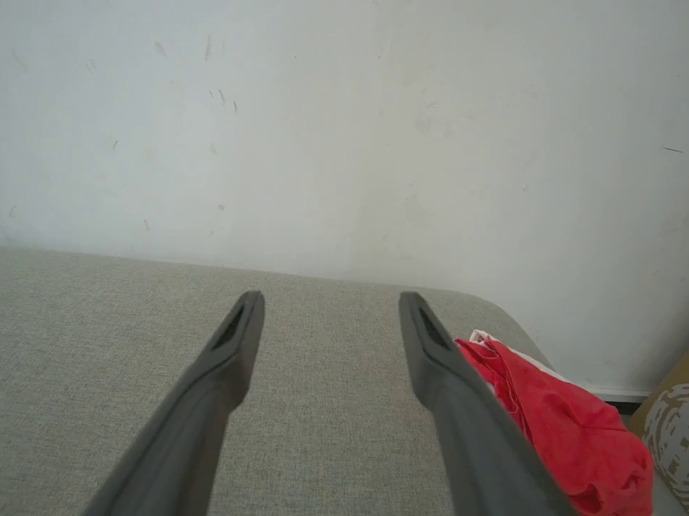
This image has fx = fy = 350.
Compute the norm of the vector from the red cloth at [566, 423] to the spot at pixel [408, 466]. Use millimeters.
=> About 126 mm.
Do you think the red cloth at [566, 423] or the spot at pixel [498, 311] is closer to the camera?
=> The red cloth at [566, 423].
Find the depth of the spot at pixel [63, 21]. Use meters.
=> About 0.464 m.
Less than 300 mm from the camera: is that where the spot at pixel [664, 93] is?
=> No.
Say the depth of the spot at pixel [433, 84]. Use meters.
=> About 0.499 m.
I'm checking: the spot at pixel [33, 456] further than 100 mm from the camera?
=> Yes.
